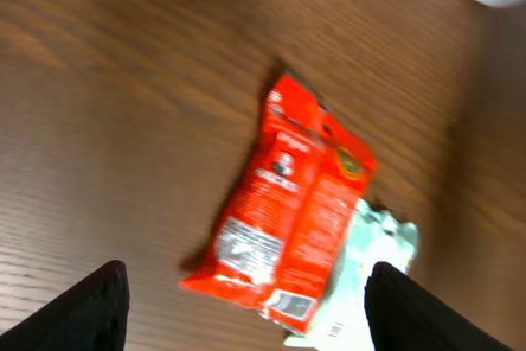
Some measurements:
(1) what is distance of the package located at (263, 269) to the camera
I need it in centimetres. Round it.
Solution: 26 centimetres.
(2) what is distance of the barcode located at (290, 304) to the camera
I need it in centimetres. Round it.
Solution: 28 centimetres.
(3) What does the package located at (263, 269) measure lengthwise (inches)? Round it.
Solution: 6 inches.
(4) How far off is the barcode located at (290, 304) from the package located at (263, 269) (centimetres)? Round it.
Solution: 4 centimetres.
